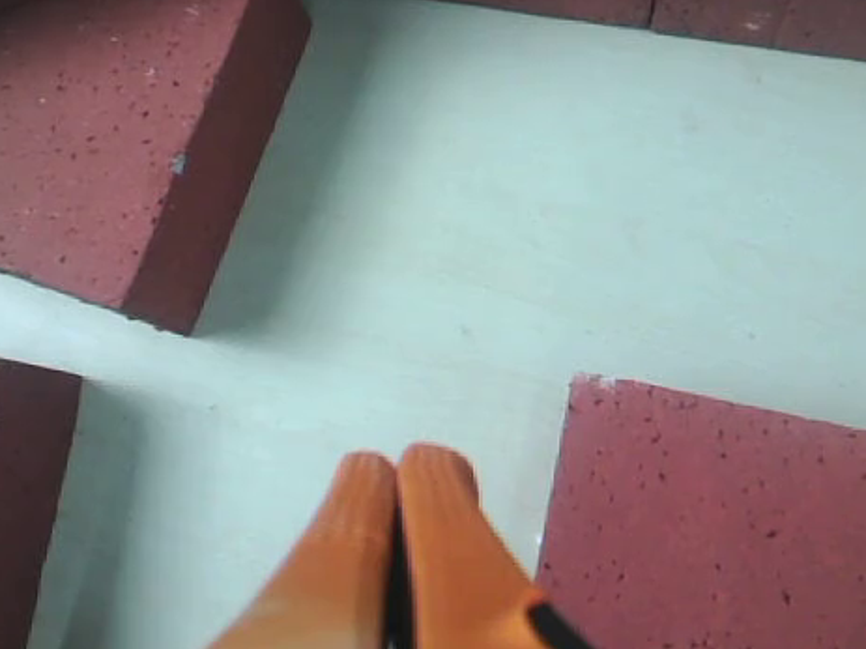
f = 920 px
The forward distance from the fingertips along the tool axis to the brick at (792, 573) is 0.073 m.
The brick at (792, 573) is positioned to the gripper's right.
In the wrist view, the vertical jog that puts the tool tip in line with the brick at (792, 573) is 0.067 m down.
